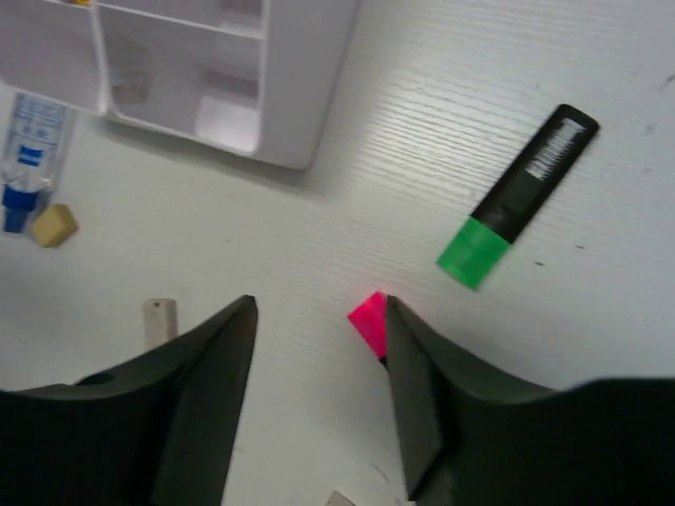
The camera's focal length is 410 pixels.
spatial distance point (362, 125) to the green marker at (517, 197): 100 mm.
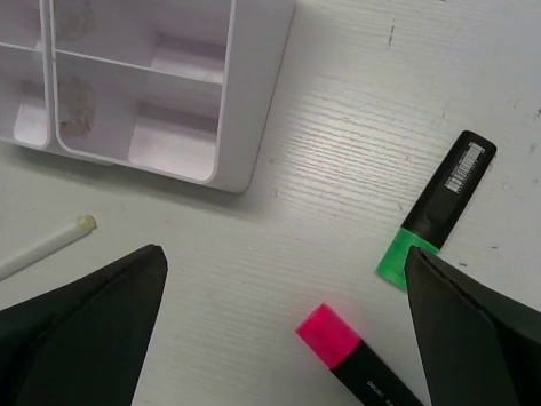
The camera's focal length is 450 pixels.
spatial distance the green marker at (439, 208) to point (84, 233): 241 mm.
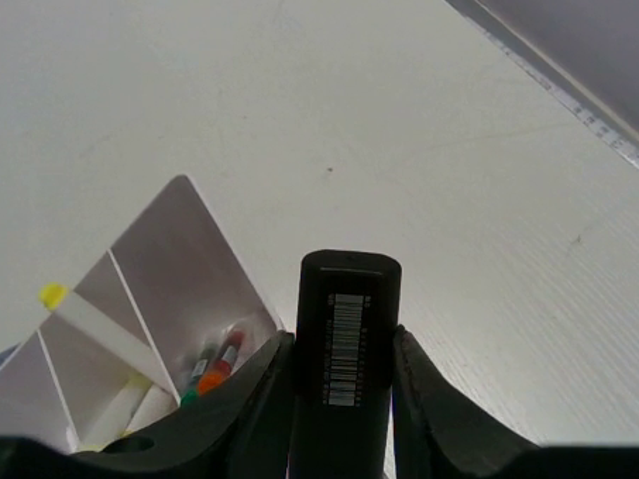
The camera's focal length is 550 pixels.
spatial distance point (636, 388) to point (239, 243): 261 mm.
